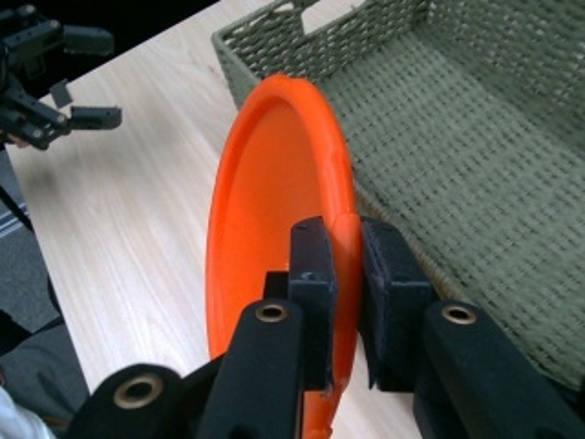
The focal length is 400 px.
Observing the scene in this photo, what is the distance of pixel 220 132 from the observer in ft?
1.489

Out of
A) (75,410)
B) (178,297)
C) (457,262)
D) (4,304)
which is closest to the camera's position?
(457,262)

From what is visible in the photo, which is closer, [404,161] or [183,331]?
[183,331]

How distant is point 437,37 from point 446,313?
0.471 meters

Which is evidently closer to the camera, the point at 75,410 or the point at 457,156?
the point at 457,156

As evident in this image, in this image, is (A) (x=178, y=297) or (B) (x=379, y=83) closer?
(A) (x=178, y=297)

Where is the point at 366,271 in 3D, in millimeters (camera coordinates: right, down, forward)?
(16, 12, 88)

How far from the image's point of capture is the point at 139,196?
43.2 centimetres

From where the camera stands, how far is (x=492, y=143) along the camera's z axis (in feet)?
1.245

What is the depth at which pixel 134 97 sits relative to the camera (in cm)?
50.7

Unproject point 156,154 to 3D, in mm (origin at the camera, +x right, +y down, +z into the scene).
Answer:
(-155, -74, 455)

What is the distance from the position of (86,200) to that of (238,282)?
0.283 metres

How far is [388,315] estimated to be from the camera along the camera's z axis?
0.074 meters

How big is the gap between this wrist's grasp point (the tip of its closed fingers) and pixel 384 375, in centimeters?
4.3

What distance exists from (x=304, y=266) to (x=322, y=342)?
0.050ft

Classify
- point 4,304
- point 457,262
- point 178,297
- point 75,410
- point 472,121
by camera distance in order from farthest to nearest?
1. point 4,304
2. point 75,410
3. point 472,121
4. point 178,297
5. point 457,262

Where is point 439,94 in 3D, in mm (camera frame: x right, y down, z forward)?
(157, -133, 418)

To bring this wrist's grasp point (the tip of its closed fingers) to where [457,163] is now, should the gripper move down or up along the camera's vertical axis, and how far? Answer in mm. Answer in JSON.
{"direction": "up", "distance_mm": 60}

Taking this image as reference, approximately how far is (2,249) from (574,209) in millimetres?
1565

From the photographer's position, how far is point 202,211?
1.339 feet

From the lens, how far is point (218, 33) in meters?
0.341

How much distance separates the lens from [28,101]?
0.333 metres

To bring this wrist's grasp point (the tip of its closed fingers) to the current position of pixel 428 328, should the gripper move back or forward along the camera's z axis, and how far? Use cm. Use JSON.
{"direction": "back", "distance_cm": 4.5}

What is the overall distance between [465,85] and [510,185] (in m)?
0.128

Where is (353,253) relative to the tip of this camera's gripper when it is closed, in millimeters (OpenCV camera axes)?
(3, 1, -21)

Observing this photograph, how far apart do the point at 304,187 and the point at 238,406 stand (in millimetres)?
136

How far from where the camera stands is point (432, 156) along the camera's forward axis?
385mm
